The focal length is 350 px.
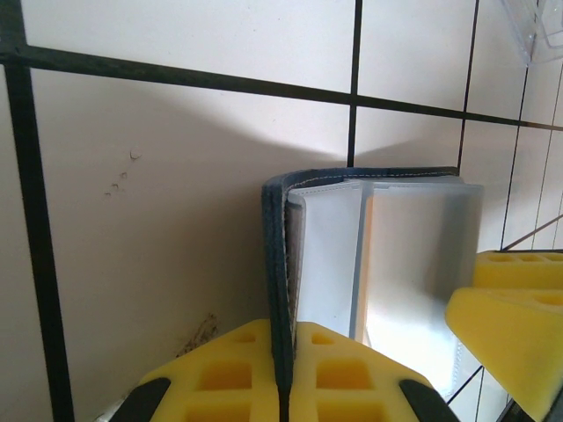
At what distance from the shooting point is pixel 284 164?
11.0 centimetres

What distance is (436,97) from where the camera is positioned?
167 millimetres

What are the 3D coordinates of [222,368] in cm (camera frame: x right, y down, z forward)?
(-1.2, 3.2, 7.0)

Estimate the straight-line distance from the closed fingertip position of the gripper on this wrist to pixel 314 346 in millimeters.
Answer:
20

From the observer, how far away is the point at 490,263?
0.15 m

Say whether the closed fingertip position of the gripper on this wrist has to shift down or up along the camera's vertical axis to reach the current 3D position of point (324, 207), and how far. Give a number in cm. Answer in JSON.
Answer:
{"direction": "up", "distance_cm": 3.6}

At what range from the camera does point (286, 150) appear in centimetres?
10.9

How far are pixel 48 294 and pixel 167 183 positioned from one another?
0.114ft

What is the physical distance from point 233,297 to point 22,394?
0.05 meters

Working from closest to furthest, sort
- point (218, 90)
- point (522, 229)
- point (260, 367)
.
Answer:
point (260, 367), point (218, 90), point (522, 229)

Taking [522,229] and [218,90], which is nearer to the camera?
[218,90]

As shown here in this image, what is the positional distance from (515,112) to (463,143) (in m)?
0.09

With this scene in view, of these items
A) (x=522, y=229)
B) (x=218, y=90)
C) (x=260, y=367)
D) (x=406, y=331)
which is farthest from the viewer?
(x=522, y=229)

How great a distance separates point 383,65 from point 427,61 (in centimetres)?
3.6

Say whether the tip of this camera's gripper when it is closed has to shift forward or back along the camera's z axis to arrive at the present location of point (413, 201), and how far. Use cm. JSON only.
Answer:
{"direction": "forward", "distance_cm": 3.7}

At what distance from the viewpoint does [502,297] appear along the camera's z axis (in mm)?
116

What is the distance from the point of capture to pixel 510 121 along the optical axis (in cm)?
24.2

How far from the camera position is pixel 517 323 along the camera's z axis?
109 millimetres

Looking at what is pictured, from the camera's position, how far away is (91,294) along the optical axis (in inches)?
3.07

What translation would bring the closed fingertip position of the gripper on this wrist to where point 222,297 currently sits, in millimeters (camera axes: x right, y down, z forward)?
(-18, -9, 8)

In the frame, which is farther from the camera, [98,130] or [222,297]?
[222,297]

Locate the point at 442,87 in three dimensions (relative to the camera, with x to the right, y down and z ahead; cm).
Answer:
(8.0, -6.2, 17.0)

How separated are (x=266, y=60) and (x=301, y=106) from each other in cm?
1.9

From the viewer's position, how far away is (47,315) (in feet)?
0.24

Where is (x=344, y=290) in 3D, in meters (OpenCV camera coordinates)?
(0.021, 0.026, 0.115)

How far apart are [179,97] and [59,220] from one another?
1.52 inches

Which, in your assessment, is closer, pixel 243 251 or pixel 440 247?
pixel 243 251
